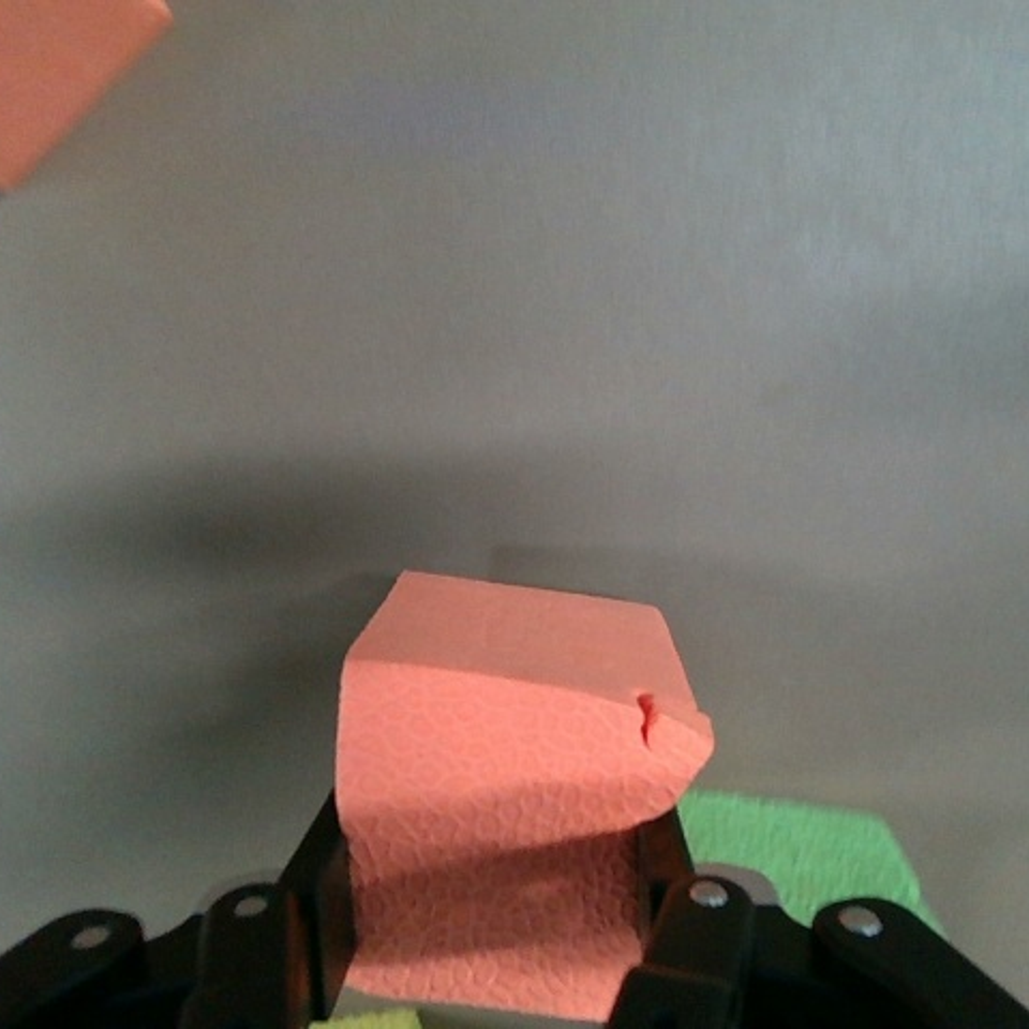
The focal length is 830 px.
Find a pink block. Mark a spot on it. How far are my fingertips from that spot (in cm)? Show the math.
Where the fingertips would meet: pixel (500, 819), depth ~ 16.4 cm
Pink block: pixel (519, 723), depth ~ 12.7 cm
Ahead = object depth - fingertip depth = 12.7 - 16.4 = -3.7 cm
Right of the fingertips ~ 0.5 cm
Down from the fingertips ~ -2.8 cm
Total distance = sqrt(ahead**2 + right**2 + down**2) = sqrt((-3.7)**2 + 0.5**2 + (-2.8)**2) = 4.7 cm
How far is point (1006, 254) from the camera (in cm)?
19.8
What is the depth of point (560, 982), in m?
0.135
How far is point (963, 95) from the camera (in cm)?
19.2
